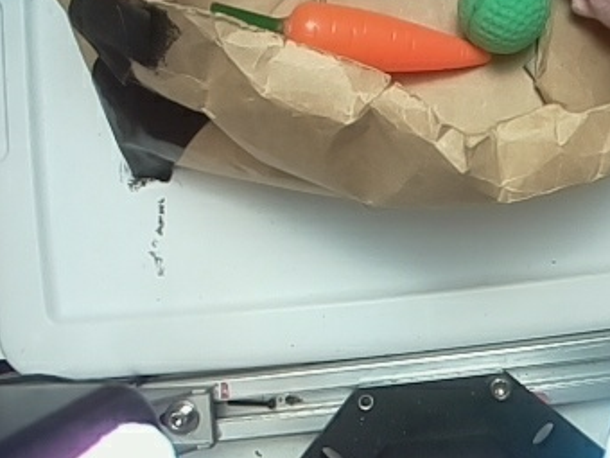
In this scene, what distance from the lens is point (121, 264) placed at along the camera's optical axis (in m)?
0.295

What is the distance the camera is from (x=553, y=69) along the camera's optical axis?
265mm

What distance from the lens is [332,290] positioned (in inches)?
11.06

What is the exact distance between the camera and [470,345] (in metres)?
0.273

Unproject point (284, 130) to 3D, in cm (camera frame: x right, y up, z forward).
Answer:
(-0.6, 2.9, 17.5)

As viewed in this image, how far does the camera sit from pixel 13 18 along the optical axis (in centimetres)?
30.7

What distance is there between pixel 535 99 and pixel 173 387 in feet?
0.721

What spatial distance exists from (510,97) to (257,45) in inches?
6.06

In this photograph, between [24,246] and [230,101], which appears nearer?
[230,101]

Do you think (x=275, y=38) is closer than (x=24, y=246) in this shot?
Yes

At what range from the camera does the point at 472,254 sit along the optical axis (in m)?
0.273

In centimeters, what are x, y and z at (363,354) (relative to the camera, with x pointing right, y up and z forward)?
(2.7, -5.9, 27.9)

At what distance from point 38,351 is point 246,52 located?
0.209 metres

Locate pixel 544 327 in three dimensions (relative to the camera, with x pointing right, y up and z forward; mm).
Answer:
(112, -47, 269)

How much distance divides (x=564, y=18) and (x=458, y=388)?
0.179m

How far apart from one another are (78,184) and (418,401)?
19.3 centimetres

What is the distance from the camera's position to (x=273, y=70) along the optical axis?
16.4 cm

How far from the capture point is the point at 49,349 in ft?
0.979

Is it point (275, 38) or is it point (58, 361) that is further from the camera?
point (58, 361)

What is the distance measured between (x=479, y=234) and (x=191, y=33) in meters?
0.168

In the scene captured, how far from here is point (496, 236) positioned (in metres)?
0.272
